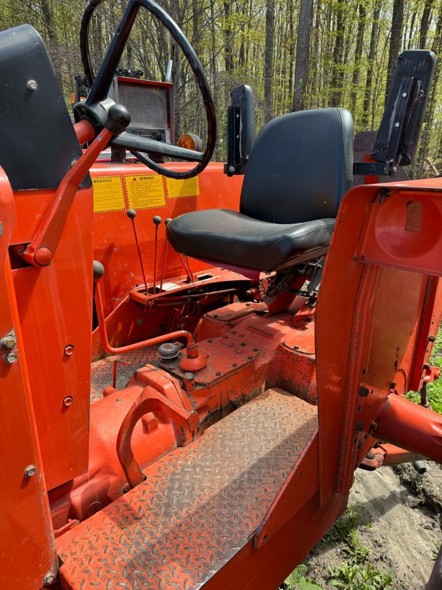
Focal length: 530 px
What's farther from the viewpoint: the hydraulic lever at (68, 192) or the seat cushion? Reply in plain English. Between the seat cushion and the hydraulic lever at (68, 192), the one that lies farther from the camera is the seat cushion.
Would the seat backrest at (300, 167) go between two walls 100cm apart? yes
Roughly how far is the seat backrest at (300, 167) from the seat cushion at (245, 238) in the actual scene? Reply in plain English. From the seat backrest at (300, 167) to the seat cushion at (245, 238) it is 39cm.
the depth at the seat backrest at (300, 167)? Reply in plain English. From the lens, the seat backrest at (300, 167) is about 170cm away.
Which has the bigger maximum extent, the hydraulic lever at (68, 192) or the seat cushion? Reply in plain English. Of the hydraulic lever at (68, 192) and the seat cushion, the object with the longer maximum extent is the seat cushion.
